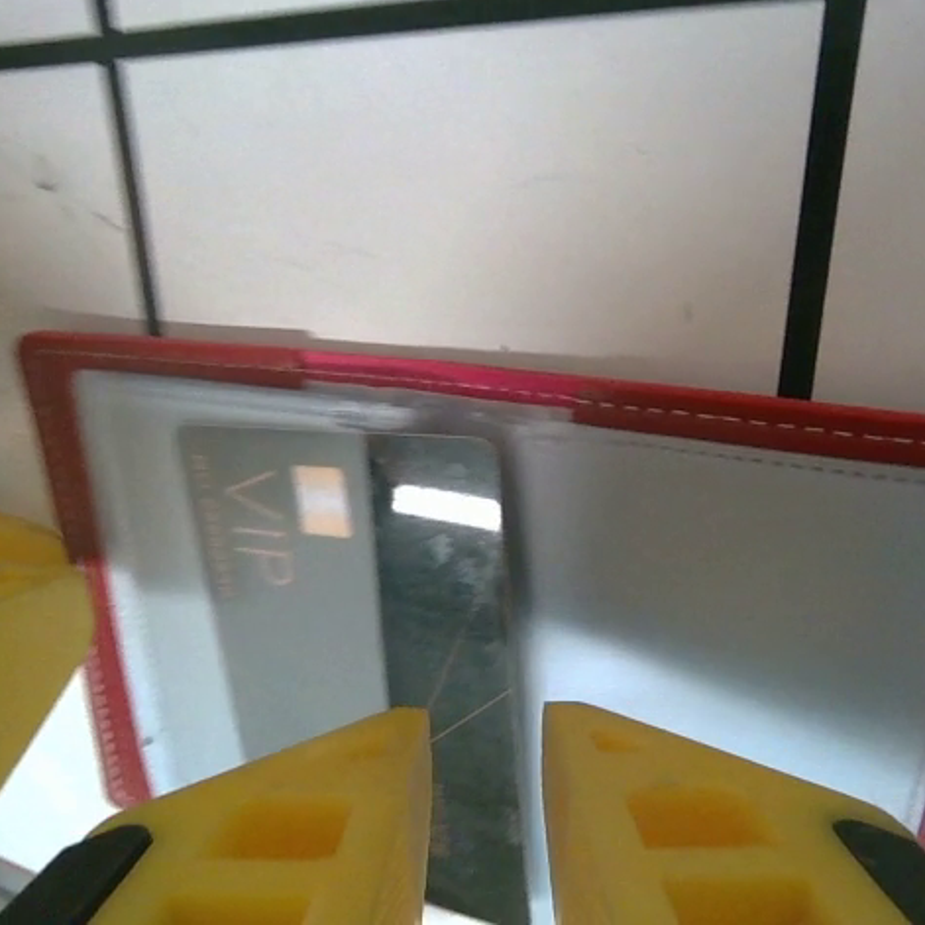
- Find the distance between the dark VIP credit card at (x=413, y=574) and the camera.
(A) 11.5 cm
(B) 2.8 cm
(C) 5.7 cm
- (A) 11.5 cm
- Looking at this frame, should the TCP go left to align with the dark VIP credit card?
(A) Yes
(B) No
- (A) Yes
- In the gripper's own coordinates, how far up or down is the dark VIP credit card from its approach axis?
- up by 0.6 cm
